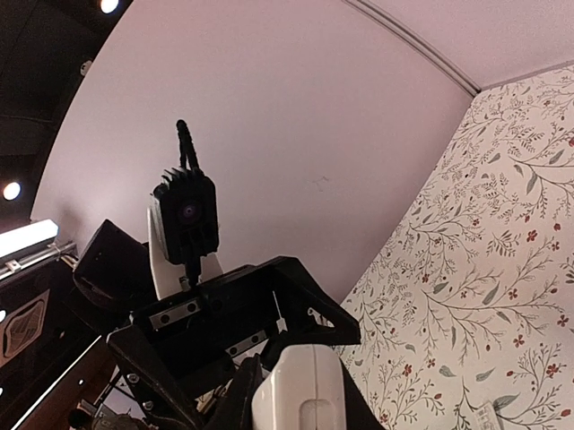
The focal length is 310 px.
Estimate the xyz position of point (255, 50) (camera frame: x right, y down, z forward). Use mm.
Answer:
(-82, -398, 673)

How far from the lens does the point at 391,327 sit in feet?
1.57

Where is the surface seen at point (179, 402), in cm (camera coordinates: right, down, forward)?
(-4.7, 8.2, 11.0)

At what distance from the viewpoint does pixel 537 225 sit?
0.29 m

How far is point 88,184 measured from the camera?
72.6 cm

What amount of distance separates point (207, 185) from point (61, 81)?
3.09 metres

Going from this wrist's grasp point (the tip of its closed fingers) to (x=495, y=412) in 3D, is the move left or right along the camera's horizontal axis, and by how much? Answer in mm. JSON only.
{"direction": "right", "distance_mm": 202}

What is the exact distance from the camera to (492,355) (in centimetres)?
26.0

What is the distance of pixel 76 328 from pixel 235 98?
514.3 centimetres

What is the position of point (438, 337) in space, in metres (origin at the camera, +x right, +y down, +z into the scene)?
(0.205, 0.170, 0.363)

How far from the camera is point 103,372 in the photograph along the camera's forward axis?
3935 mm

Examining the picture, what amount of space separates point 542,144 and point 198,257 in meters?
0.48

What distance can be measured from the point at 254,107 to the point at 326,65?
204 mm

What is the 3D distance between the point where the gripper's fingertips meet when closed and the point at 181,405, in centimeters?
5.8

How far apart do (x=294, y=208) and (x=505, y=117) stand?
0.52 metres

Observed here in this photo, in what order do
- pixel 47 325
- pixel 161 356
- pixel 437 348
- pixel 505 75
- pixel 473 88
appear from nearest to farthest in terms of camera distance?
pixel 161 356 → pixel 437 348 → pixel 505 75 → pixel 473 88 → pixel 47 325

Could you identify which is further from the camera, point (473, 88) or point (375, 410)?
point (473, 88)

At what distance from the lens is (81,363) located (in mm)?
3798

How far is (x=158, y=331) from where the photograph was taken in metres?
0.18

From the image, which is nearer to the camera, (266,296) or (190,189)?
(190,189)

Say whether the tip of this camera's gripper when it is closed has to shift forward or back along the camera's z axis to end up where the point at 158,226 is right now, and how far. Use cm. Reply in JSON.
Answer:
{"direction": "forward", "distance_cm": 7.5}

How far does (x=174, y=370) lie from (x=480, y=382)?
0.997ft

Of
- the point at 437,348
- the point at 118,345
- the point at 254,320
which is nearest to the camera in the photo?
the point at 118,345

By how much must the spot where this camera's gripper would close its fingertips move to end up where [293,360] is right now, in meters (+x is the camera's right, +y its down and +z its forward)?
(0.000, -0.022, -0.033)

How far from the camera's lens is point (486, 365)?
25.9 centimetres

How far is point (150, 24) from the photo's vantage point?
650 millimetres
